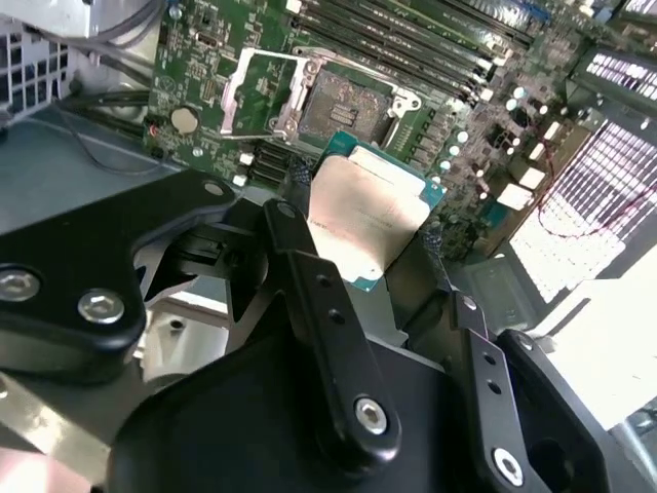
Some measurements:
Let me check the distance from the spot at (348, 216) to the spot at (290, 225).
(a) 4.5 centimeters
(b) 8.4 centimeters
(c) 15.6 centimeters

(a) 4.5 centimeters

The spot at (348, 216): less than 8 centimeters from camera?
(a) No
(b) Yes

(a) No

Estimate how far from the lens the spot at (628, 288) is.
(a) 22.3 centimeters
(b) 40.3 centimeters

(a) 22.3 centimeters

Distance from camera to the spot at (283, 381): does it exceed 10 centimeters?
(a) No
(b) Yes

(a) No

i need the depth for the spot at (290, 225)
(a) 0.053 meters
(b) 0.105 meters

(b) 0.105 meters

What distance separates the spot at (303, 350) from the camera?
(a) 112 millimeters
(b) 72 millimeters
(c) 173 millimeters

(b) 72 millimeters

